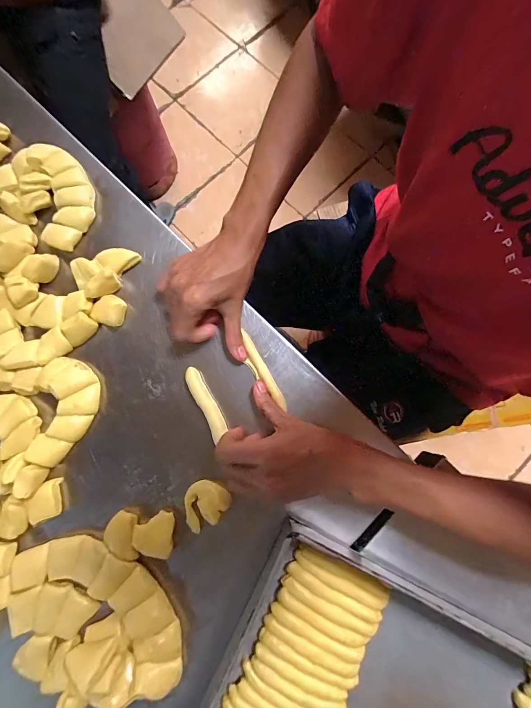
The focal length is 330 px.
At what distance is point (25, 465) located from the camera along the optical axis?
36.3 centimetres

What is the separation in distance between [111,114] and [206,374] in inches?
34.55

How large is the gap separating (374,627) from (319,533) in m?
0.10

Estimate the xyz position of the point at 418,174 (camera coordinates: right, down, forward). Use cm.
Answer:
(14.3, -16.8, 30.0)

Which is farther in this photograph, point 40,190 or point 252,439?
point 40,190

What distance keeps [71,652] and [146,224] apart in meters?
0.47

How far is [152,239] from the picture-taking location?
16.31 inches

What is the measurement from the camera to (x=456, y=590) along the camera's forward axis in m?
0.36

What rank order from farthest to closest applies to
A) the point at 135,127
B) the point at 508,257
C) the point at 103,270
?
the point at 135,127, the point at 103,270, the point at 508,257

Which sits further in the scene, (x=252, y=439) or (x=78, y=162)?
(x=78, y=162)

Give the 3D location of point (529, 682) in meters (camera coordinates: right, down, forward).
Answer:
(0.266, 0.330, 0.344)

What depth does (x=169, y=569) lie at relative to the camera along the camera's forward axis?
361 millimetres

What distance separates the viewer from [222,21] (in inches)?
59.29

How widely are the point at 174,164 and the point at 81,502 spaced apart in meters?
1.31

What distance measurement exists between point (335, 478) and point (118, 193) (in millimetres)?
444

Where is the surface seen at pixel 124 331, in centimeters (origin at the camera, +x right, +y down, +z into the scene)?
(-17.3, -2.8, 40.2)

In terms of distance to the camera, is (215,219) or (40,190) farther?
(215,219)

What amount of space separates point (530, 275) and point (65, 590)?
504 millimetres

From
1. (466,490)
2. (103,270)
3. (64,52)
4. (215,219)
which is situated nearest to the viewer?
(466,490)

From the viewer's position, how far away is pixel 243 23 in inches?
59.10

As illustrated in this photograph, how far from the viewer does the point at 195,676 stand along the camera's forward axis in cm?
34.2

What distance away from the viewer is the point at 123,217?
1.388 feet

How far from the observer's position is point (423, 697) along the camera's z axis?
34.6 centimetres
